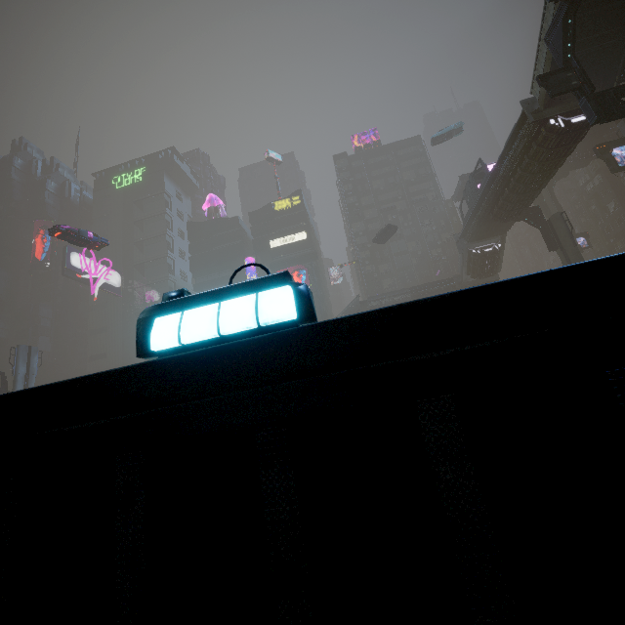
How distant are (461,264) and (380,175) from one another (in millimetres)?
30392

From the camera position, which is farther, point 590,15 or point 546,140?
point 546,140

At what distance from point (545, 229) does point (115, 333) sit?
258 ft

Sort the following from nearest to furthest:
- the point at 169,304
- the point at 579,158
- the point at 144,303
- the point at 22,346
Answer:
the point at 169,304 < the point at 22,346 < the point at 579,158 < the point at 144,303

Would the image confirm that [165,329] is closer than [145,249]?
Yes

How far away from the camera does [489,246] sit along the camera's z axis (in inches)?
1497

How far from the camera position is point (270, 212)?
6475 cm

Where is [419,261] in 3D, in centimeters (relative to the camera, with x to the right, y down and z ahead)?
(1929, -925, 5638)

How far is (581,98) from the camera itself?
16.4 metres

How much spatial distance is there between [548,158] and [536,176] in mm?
1901

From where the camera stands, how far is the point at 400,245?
5641 cm

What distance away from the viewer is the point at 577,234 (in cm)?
4547

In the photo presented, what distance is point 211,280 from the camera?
6450 cm

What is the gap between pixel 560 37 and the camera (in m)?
16.8

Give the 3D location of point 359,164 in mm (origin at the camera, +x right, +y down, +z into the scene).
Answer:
(9747, -30448, 64312)

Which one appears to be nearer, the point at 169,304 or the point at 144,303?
the point at 169,304

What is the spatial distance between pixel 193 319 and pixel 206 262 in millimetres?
66843

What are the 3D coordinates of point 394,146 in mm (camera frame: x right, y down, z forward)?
(16602, -33701, 63625)

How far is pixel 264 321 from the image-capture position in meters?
2.07

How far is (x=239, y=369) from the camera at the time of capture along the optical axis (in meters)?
2.07

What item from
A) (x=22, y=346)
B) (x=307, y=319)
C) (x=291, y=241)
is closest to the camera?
(x=307, y=319)

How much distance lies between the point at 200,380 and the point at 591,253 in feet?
290

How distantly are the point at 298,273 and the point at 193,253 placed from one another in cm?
2515
